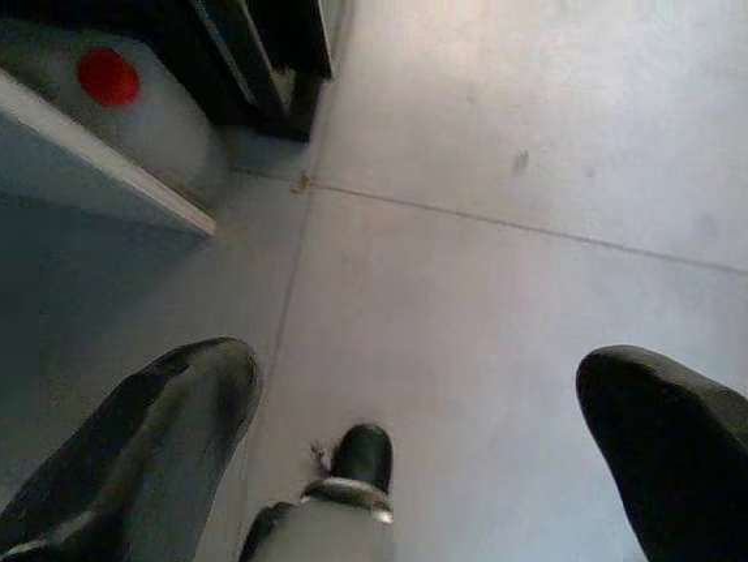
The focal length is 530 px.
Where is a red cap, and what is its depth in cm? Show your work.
Location: (107, 77)
Opposite edges: (90, 96), (125, 61)
Apparent size = √((125 − 90)² + (96 − 61)²) = 49 px
Physical size ≈ 3.9 cm
Depth = focal length × physical size / apparent size = 530 × 3.9 / 49 = 42.2 cm
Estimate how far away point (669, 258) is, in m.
0.62
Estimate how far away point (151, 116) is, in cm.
44.1
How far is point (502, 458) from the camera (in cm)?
61.3
